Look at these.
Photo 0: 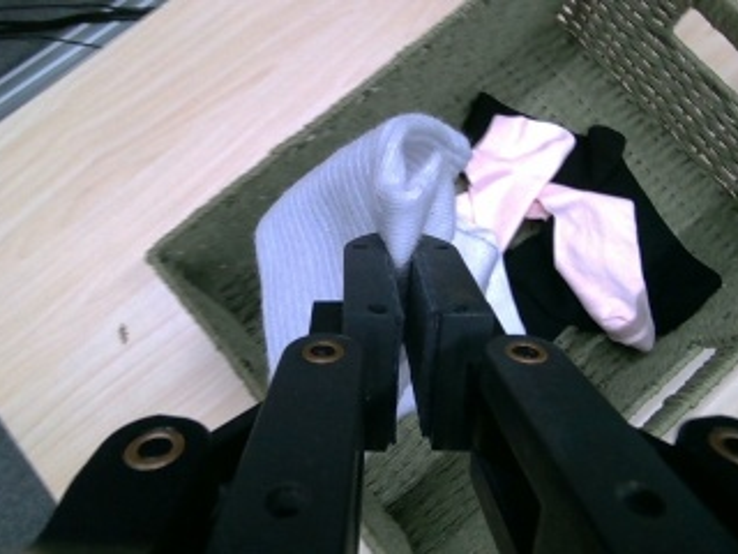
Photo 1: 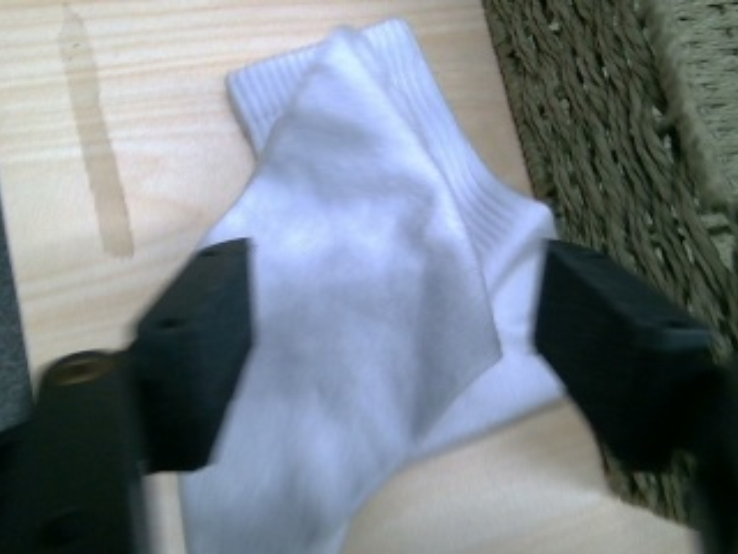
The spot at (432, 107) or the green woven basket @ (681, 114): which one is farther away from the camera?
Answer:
the spot at (432, 107)
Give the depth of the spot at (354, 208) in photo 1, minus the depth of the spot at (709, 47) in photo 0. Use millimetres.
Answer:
-278 millimetres
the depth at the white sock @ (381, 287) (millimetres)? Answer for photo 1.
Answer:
~169 millimetres
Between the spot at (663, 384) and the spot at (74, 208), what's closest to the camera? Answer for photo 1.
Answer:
the spot at (663, 384)
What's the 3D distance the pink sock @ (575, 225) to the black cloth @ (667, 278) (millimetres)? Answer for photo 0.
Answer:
~88 millimetres
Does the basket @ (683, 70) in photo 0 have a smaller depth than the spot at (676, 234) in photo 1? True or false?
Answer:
false
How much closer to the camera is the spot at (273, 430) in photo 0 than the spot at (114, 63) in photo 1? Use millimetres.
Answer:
110 millimetres
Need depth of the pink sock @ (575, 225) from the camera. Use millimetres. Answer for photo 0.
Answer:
~373 millimetres
